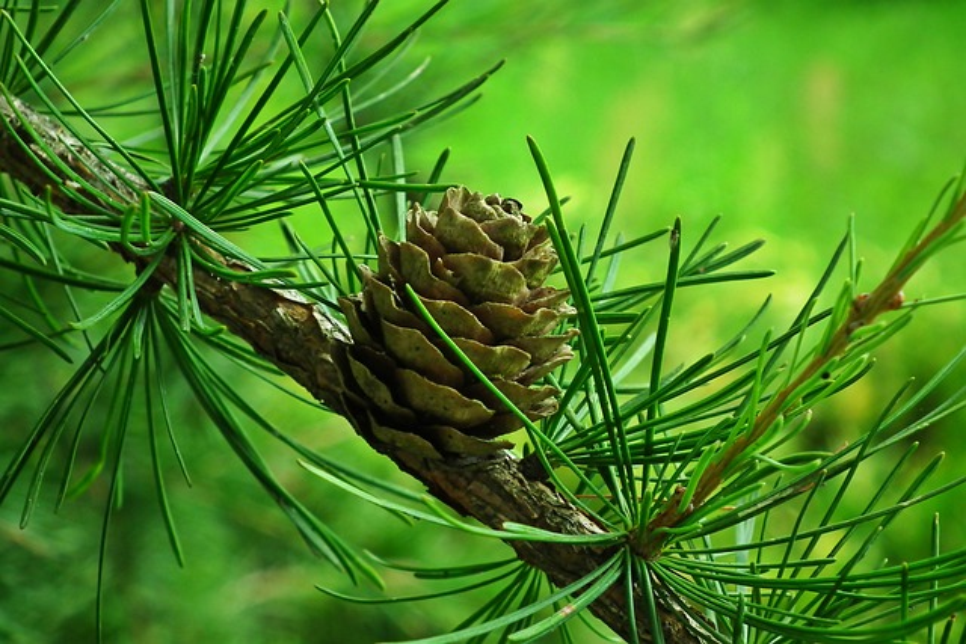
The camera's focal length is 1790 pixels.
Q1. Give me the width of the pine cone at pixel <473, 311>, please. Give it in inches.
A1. 1.0 in

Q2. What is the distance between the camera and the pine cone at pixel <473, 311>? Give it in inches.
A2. 7.5 in

